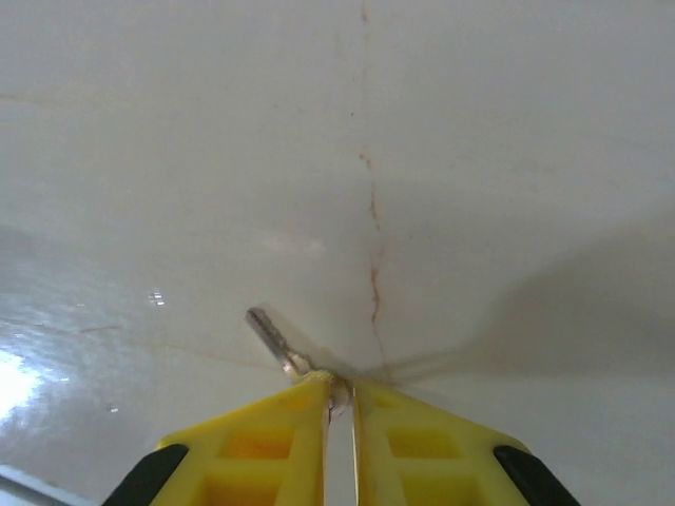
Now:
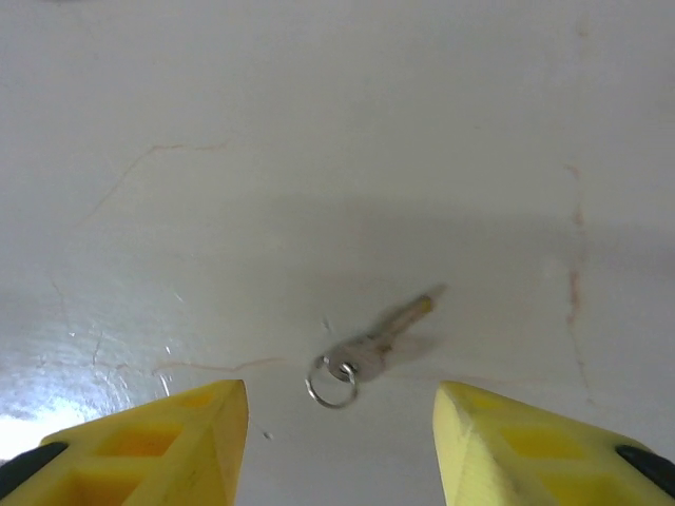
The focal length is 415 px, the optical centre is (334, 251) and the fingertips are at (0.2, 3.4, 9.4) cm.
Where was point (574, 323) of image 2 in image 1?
[376, 320]
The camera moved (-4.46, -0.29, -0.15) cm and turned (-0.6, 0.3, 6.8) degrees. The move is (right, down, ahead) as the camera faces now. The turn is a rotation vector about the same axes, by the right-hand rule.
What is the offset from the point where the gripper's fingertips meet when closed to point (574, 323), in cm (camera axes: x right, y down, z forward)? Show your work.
Same point in image 1: (376, 320)
Lens distortion: small
Without the rotation = (376, 320) rotated by (0.6, -0.3, -6.8) degrees = (381, 310)
Disparity in x = 381 − 574 = -193 px
Pixels from centre = 381 − 334 = 47 px
Depth = (focal length × move right − pixels from centre × move ahead) ÷ disparity = (415 × (-4.46) − 47 × (-0.15)) ÷ (-193) = (-1850.9 − (-7.05)) ÷ (-193) = -1843.85 ÷ (-193) = 9.6 cm
Right of the camera = (x − centre x) × depth ÷ focal length = (574 − 334) × 9.6 ÷ 415 = 5.6 cm
Down from the camera = (y − centre y) × depth ÷ focal length = (323 − 251) × 9.6 ÷ 415 = 1.7 cm
Offset = (right, down, depth) − fingertips = (5.6, 1.7, 9.6) − (0.2, 3.4, 9.4) = (5.4, -1.7, 0.2) cm
If I closed now, would that point be between the fingertips? no
